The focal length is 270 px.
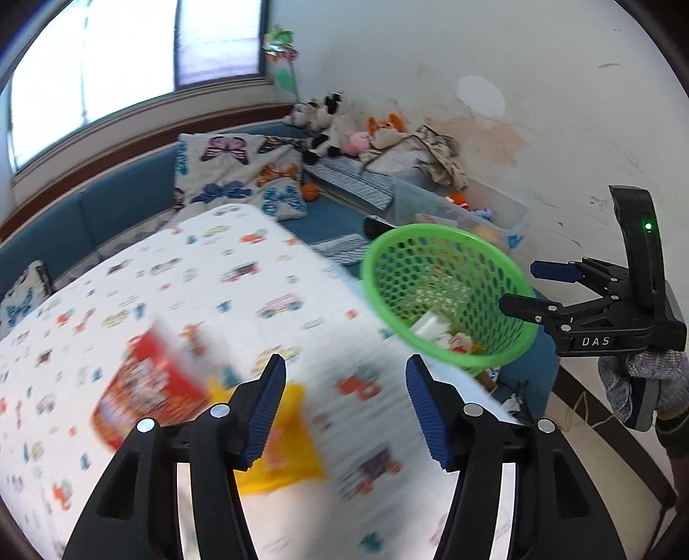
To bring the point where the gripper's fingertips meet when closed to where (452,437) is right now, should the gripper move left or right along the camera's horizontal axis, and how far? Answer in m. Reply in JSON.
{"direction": "right", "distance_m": 0.034}

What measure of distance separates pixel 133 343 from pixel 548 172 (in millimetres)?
1096

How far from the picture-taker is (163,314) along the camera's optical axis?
0.277 m

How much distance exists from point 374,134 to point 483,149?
0.464 metres

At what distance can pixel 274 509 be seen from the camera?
0.147 m

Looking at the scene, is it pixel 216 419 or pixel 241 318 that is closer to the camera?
pixel 216 419

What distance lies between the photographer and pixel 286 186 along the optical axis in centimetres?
107.0

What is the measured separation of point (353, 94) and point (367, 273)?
46.93 inches

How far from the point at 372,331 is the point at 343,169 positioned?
3.254 ft

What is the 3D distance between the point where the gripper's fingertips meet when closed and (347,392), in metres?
0.111

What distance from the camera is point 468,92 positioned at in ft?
2.209

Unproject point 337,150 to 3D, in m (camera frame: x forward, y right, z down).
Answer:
(1.090, -0.028, -0.653)

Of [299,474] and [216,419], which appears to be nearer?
[216,419]

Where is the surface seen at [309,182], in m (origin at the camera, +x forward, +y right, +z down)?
(1.224, -0.169, -0.550)

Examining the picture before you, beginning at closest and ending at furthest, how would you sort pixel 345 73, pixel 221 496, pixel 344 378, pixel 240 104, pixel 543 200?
pixel 221 496, pixel 344 378, pixel 543 200, pixel 345 73, pixel 240 104

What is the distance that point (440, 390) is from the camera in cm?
8.9

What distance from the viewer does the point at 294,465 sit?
0.162 m

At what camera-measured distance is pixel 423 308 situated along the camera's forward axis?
54.4 centimetres

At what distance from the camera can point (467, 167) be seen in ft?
2.774

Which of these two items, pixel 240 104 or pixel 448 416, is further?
pixel 240 104

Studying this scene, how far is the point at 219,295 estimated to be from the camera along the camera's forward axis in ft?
1.004

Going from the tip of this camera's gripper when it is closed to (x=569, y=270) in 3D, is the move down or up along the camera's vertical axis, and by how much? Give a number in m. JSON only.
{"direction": "up", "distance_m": 0.057}

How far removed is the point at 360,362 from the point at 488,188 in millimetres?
881

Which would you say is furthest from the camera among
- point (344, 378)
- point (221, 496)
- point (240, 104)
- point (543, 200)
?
point (240, 104)

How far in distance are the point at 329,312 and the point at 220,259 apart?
0.193m

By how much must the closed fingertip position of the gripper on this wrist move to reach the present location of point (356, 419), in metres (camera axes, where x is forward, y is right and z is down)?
(0.079, 0.011, 0.073)

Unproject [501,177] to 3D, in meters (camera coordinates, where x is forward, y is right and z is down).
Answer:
(0.757, 0.561, -0.411)
